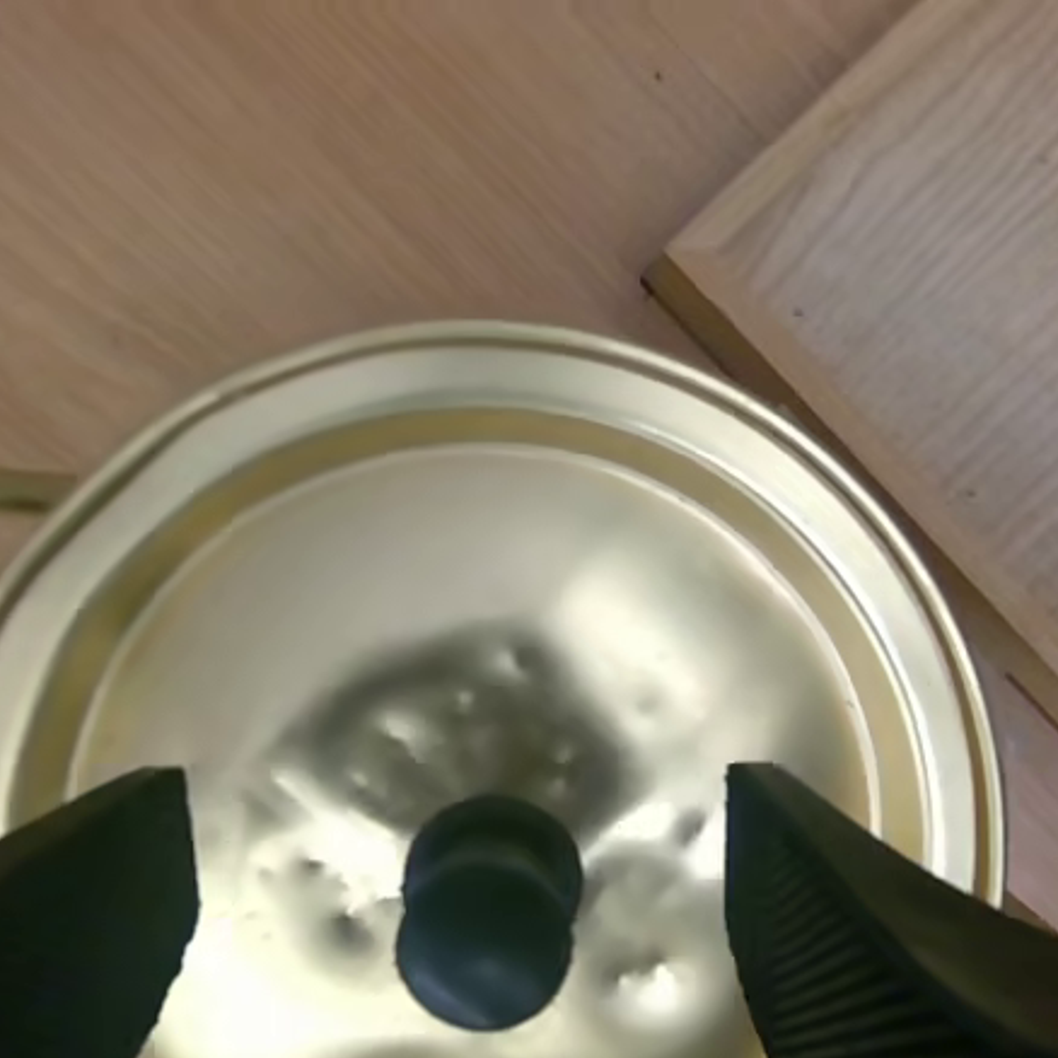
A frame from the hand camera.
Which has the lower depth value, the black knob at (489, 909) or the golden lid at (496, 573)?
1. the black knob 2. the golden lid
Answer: 1
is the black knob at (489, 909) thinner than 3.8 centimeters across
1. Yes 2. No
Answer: 1
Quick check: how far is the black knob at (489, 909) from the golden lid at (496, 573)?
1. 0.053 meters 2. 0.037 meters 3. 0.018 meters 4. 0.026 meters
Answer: 1
